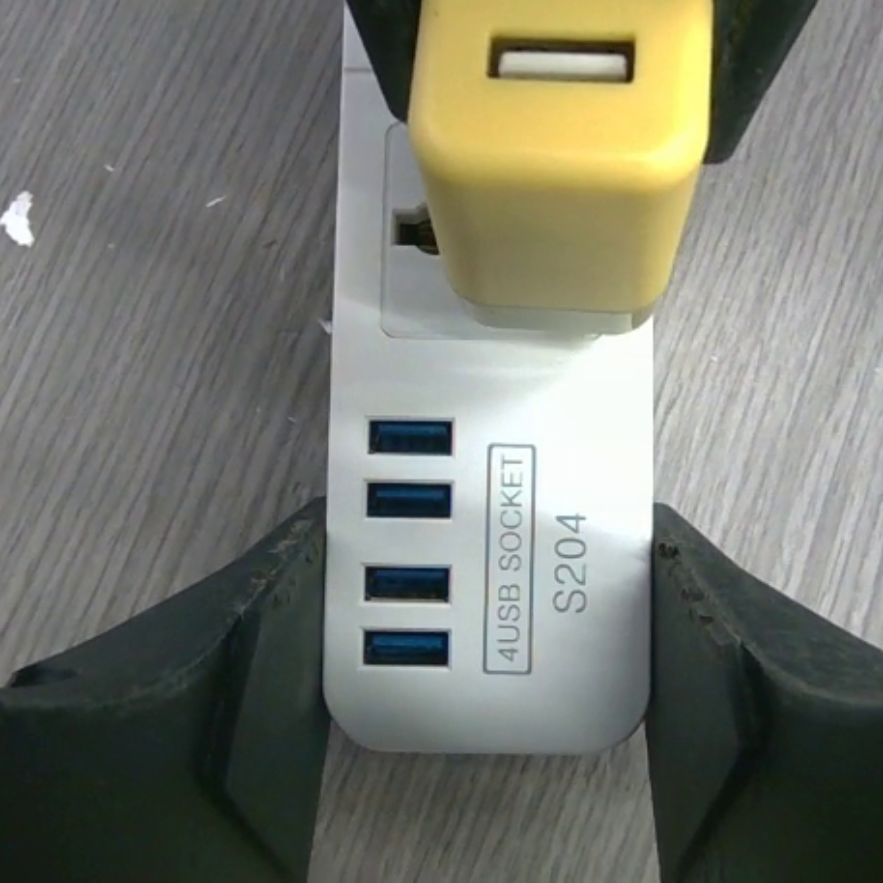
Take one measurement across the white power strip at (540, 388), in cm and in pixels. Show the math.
Actual size: about 4.8 cm
Edge pixels: (333, 384), (652, 391)
Apparent size = sqrt((652 - 333)^2 + (391 - 384)^2) = 319 px
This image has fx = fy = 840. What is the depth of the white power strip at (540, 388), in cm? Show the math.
Distance from the camera = focal length * actual size / apparent size = 840 * 4.8 / 319 = 12.6 cm
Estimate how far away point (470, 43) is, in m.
0.072
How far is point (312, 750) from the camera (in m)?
0.123
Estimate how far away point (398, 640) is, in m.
0.123
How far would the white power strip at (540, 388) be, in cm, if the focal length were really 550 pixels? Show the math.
Distance from the camera = focal length * actual size / apparent size = 550 * 4.8 / 319 = 8.3 cm
